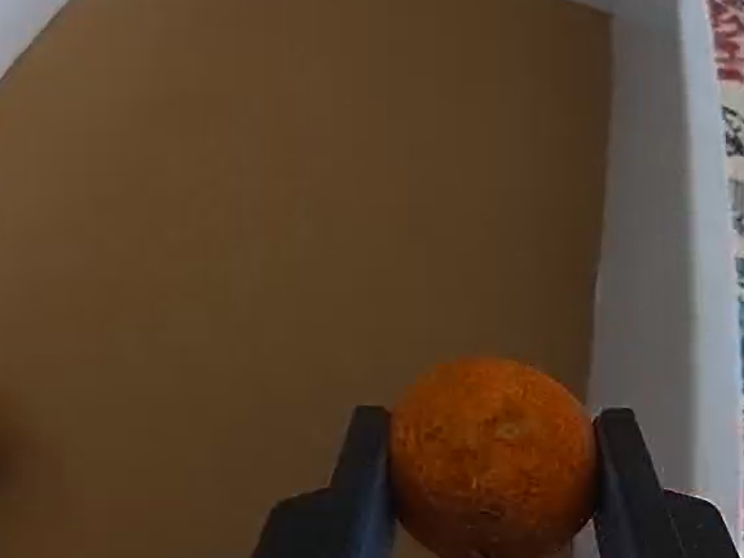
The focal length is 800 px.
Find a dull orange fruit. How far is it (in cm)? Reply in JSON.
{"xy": [494, 453], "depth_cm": 10.0}
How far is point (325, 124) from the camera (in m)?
0.36
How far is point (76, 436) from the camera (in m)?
0.23
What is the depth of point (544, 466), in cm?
10.1
